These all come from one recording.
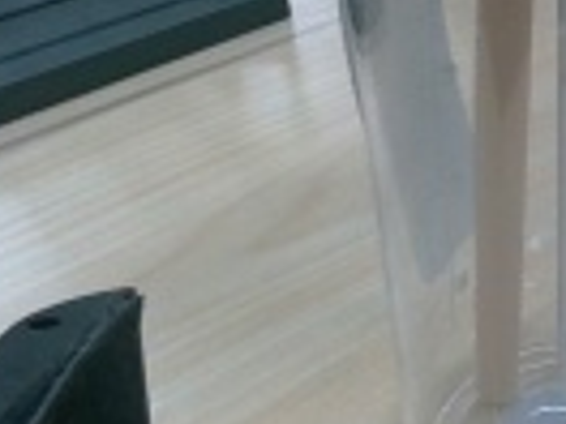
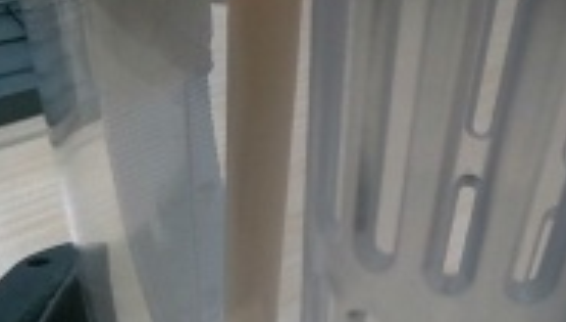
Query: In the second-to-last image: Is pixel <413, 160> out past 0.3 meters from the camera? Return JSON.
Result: {"answer": false}
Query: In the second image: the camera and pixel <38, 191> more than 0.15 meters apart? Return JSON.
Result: {"answer": true}
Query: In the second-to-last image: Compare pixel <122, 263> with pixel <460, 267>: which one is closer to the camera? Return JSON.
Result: {"answer": "pixel <460, 267>"}
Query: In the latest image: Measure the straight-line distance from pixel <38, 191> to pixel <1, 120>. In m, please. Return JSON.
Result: {"answer_m": 0.060}
